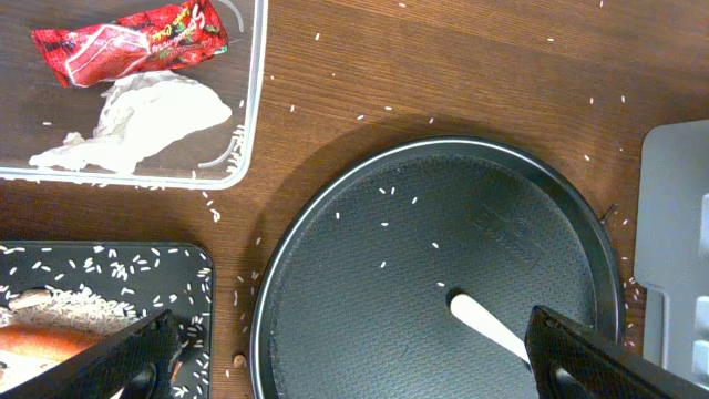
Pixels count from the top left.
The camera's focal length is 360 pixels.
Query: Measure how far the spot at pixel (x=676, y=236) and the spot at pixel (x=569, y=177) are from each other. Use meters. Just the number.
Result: 0.114
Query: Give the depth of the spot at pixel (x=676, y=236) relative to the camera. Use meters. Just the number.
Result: 0.354
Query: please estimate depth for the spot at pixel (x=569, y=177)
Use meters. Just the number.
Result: 0.374
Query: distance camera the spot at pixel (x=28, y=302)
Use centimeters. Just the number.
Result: 27.0
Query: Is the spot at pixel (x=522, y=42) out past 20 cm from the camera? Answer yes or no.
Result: yes
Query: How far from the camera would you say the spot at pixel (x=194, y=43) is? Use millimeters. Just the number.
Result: 287
